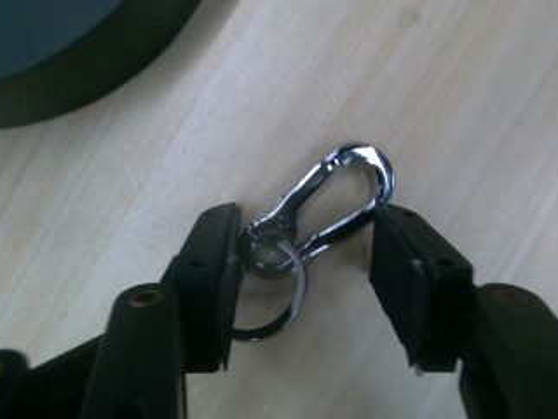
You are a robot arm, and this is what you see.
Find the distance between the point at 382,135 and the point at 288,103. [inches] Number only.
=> 1.1
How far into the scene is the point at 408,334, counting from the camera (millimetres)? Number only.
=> 76
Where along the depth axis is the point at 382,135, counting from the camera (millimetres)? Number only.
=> 112
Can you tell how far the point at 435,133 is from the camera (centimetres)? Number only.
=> 11.2
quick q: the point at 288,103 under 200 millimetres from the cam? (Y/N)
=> Y
